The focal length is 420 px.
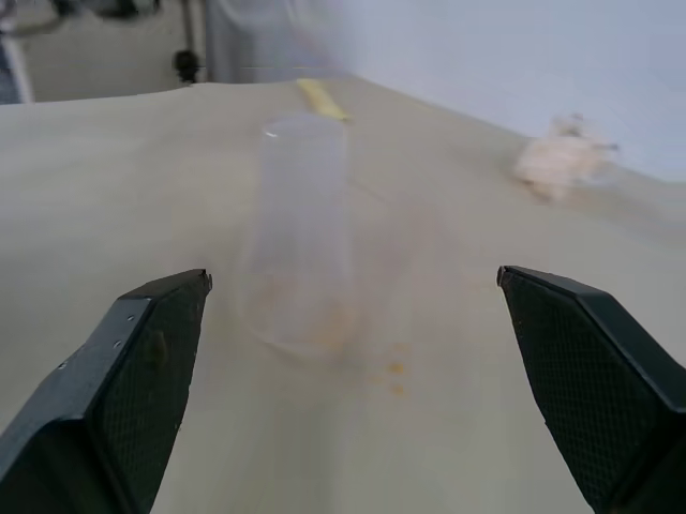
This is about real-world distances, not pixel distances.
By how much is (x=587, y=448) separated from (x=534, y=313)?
0.027 m

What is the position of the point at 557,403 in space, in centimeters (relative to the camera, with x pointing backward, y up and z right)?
(-7.6, -2.7, 4.0)

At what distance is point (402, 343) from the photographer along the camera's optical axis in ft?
0.830

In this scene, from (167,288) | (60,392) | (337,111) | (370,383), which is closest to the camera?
(60,392)

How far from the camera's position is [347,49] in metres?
0.852

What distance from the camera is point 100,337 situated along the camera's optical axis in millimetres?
65

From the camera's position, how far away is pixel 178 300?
8.1 cm

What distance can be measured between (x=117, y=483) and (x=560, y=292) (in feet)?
0.258

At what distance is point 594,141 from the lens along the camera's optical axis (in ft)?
1.472

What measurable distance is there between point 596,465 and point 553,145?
1.499 ft

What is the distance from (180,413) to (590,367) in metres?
0.073

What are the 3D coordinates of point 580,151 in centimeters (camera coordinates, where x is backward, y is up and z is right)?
(-44.5, 11.2, 25.8)

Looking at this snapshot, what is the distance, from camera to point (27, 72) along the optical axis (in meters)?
0.893

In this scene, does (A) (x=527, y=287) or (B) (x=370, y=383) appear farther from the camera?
(B) (x=370, y=383)

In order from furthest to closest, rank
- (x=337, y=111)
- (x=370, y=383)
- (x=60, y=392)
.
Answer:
(x=337, y=111), (x=370, y=383), (x=60, y=392)

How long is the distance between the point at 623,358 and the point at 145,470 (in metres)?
0.075

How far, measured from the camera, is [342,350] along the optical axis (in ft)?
0.807

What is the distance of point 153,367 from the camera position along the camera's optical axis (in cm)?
6.9

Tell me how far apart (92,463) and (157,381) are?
0.63 inches

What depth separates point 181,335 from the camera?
0.082 m

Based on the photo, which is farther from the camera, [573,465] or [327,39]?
[327,39]

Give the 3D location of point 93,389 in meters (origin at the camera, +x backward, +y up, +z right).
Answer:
(-0.056, -0.018, -0.033)

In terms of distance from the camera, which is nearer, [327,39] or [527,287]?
[527,287]
